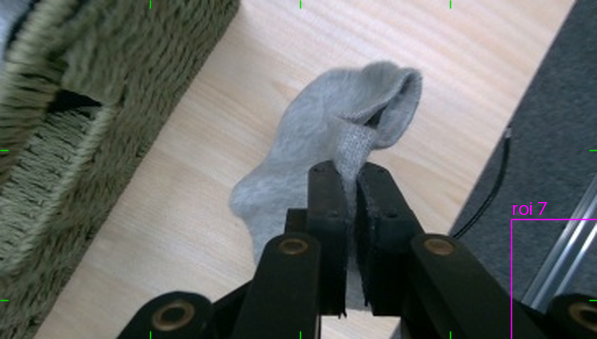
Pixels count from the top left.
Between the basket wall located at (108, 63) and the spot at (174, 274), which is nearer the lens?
the basket wall located at (108, 63)
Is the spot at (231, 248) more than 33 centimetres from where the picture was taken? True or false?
false
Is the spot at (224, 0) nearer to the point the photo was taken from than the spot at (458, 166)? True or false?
true
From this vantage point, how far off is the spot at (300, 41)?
21.8 centimetres
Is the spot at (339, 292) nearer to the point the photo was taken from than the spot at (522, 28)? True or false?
true
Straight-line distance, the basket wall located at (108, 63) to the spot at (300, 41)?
12.0 centimetres
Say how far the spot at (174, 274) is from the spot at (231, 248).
3.8 centimetres
